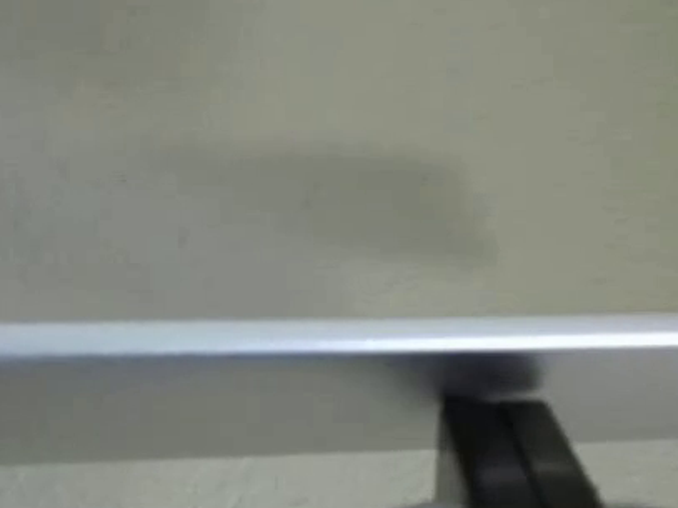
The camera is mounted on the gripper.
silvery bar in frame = yes
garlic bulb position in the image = no garlic bulb in view
